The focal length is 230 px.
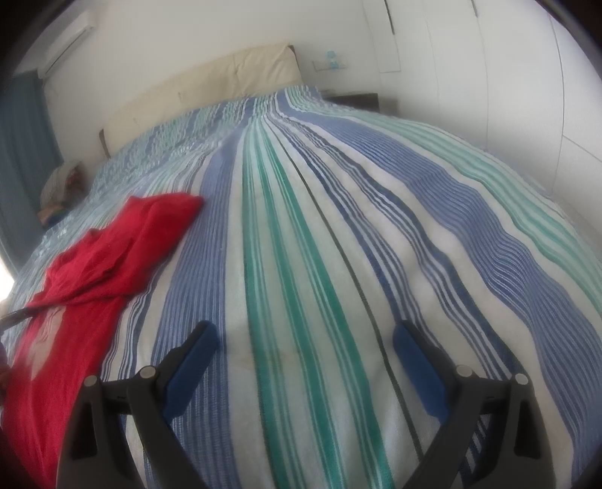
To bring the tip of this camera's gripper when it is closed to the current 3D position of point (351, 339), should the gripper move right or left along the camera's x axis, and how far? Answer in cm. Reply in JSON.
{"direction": "right", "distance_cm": 2.0}

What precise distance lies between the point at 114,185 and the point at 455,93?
5.573 feet

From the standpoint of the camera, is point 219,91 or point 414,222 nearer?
point 414,222

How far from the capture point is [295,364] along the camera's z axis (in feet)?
0.310

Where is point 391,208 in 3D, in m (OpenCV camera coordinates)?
(0.063, -0.037, 0.157)

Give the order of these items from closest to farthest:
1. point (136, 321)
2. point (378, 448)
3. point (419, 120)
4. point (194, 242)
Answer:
point (378, 448) → point (136, 321) → point (194, 242) → point (419, 120)

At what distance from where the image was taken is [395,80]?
1156 mm

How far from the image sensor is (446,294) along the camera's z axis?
10.0 centimetres

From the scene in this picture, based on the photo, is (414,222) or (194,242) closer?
(414,222)

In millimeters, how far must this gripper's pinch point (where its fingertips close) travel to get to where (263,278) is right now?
36

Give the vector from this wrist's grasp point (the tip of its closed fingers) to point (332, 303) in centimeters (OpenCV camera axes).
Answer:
(1.3, -1.4, -1.5)

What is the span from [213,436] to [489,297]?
0.146 meters

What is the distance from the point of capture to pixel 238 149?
1.263ft

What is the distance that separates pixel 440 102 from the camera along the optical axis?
847 mm

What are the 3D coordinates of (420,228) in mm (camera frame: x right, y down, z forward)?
(76, -20, 136)

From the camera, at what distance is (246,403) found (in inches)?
3.30

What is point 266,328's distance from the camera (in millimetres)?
111

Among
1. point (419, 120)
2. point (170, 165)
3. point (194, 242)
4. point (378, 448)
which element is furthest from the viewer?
point (419, 120)

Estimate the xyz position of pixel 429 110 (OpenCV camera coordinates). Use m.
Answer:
(0.709, -0.840, 0.968)

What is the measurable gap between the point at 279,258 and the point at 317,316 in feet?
0.168

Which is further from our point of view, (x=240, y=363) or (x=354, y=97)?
(x=354, y=97)

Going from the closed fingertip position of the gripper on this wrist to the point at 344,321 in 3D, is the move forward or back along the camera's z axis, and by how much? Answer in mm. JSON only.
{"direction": "back", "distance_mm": 24}

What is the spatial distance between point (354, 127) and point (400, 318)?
0.983ft

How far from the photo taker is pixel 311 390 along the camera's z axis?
8.4cm

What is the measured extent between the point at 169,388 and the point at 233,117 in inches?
51.40

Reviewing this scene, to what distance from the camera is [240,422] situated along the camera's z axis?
0.254 ft

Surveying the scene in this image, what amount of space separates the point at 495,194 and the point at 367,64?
186.6 centimetres
